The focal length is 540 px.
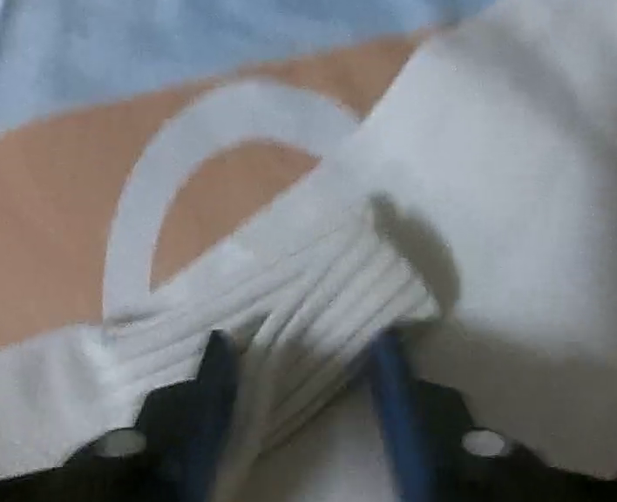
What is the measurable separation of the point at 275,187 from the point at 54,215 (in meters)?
0.074

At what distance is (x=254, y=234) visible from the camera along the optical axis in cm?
14.3

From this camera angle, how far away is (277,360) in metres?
0.119

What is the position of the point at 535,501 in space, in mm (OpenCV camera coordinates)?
(32, 37, 67)

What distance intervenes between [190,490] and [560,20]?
0.178m

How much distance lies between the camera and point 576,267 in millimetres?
127

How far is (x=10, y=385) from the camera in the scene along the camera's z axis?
0.374 feet

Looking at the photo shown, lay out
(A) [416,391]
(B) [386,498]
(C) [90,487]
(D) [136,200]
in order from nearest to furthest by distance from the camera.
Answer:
(C) [90,487] < (A) [416,391] < (B) [386,498] < (D) [136,200]

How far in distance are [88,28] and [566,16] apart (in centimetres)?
18.6

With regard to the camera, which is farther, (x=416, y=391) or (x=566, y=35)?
(x=566, y=35)

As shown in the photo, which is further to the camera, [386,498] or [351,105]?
[351,105]

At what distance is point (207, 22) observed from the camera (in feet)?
0.611

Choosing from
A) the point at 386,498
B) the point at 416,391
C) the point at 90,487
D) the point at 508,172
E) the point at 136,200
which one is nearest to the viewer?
the point at 90,487

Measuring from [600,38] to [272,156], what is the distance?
0.120 meters

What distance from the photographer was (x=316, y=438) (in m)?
0.124

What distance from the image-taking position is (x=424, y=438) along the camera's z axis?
82mm

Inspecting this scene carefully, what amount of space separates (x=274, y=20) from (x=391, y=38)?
0.144 feet

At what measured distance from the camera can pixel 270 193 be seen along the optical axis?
0.156 m

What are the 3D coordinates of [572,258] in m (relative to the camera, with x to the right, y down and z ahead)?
(0.069, 0.003, 0.128)

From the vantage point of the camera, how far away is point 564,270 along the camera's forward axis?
0.419 feet

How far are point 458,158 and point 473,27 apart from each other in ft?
0.166

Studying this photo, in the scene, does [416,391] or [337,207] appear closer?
[416,391]

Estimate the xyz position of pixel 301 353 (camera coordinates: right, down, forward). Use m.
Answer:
(-0.001, 0.023, 0.121)
